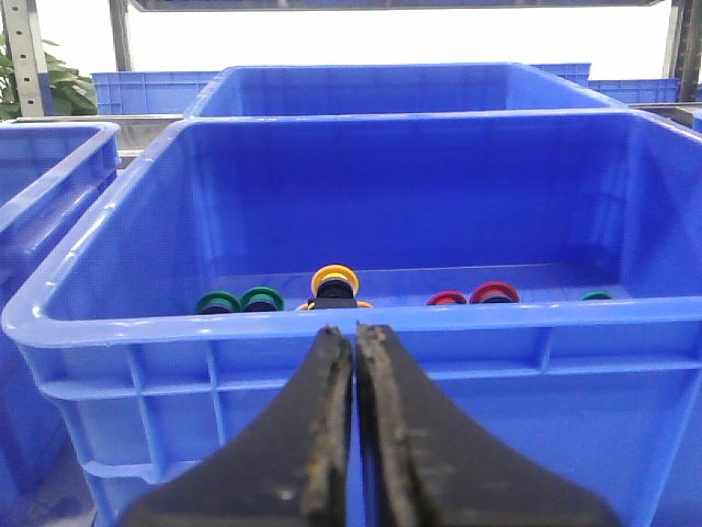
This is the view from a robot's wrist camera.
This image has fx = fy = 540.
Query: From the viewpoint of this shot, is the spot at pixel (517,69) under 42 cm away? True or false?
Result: false
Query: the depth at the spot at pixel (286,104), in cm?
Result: 77.1 cm
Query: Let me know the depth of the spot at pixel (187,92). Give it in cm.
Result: 134.5 cm
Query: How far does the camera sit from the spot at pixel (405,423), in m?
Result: 0.075 m
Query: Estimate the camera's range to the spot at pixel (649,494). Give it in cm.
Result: 26.3 cm
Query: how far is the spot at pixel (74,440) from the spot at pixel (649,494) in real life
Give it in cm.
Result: 26.6 cm
